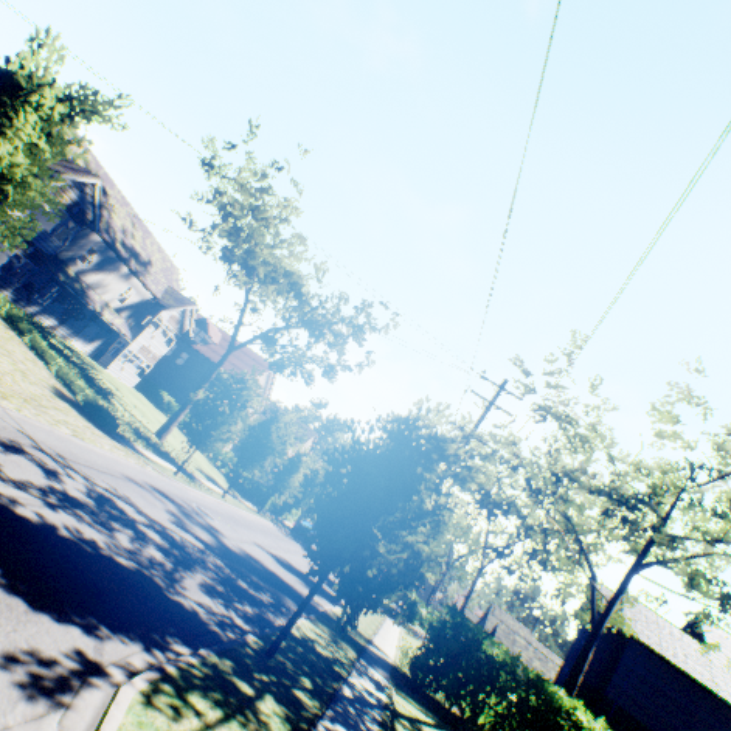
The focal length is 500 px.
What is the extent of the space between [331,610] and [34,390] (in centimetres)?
1458

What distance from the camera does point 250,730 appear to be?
6910 millimetres

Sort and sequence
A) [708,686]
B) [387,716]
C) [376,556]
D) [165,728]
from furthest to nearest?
[708,686]
[387,716]
[376,556]
[165,728]

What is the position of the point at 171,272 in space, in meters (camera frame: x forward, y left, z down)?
(46.30, 18.21, -8.75)

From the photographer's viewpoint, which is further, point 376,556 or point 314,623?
point 314,623

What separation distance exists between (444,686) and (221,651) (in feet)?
45.4

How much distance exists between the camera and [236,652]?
9.13 metres

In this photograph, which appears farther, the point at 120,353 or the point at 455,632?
the point at 120,353

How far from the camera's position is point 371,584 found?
36.0 feet

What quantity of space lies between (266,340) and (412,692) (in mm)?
22839

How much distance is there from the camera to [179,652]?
25.6 feet

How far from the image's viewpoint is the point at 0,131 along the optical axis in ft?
31.4

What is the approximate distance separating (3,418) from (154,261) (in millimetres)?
32826

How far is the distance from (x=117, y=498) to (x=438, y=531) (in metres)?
13.2

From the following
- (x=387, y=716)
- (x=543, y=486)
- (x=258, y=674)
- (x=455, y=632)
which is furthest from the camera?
(x=543, y=486)

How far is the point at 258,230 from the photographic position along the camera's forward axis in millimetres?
33374

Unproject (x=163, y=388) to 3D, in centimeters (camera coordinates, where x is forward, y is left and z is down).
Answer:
(5258, 2140, 244)

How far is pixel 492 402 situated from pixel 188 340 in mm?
41861

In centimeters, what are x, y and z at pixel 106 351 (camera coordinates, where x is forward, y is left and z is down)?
(3975, 2083, -114)

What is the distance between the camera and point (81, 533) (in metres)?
9.31

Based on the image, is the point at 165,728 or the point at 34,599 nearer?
the point at 165,728

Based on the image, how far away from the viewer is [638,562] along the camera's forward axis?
784 inches

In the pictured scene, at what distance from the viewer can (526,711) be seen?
1872 centimetres
